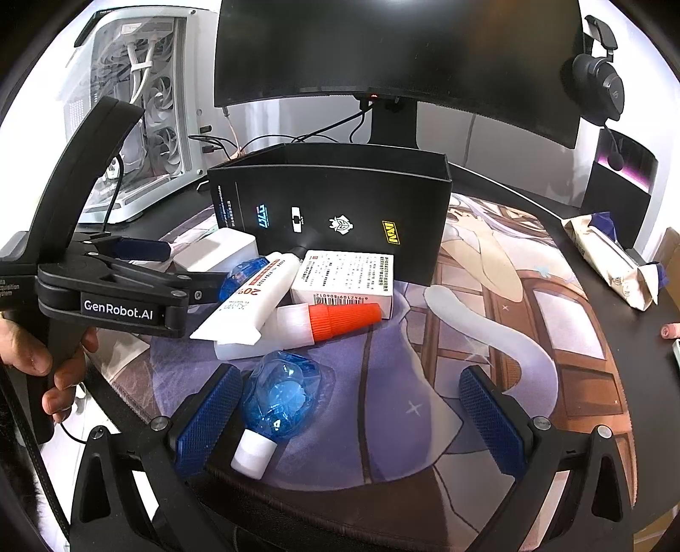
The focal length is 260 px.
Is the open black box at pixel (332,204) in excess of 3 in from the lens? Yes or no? yes
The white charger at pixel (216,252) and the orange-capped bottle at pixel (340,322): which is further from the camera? the white charger
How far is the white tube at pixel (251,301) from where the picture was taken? about 10.5 cm
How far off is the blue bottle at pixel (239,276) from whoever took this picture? about 14.4 cm
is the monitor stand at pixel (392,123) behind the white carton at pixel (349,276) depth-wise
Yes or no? yes
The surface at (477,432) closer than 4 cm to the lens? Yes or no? no
